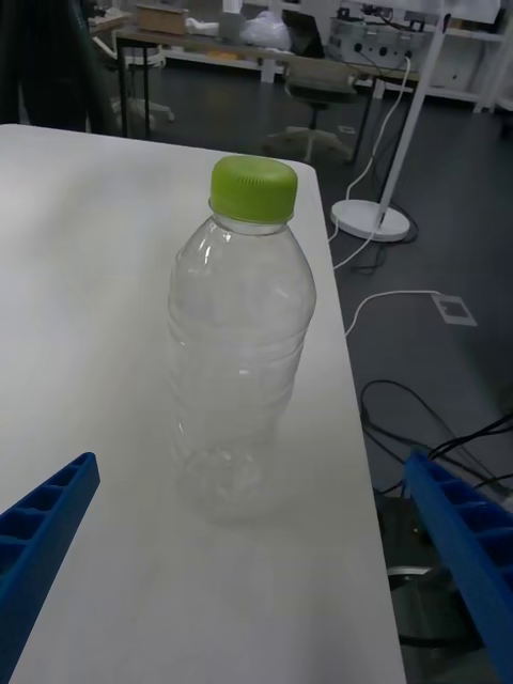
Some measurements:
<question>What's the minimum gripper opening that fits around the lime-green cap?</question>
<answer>1.2 inches.</answer>
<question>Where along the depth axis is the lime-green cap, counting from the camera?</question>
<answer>5.6 inches.</answer>
